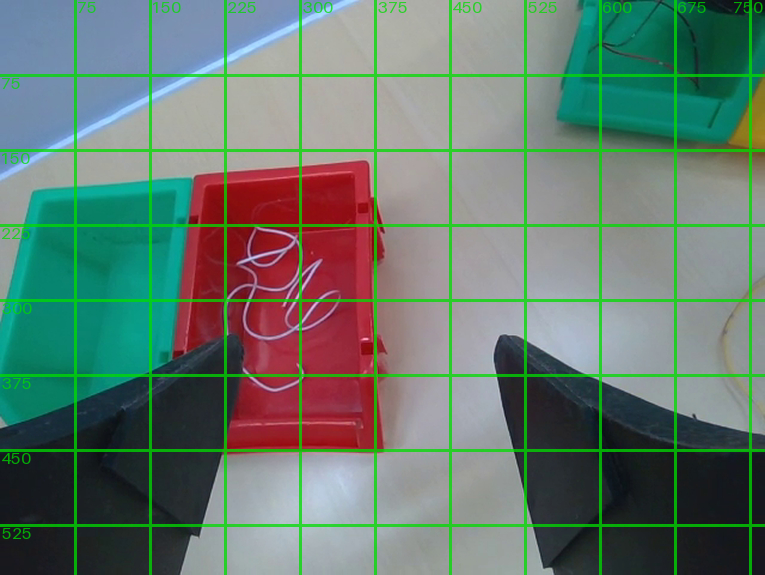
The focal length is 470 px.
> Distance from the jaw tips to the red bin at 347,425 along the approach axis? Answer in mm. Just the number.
35
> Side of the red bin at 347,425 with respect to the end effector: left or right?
left
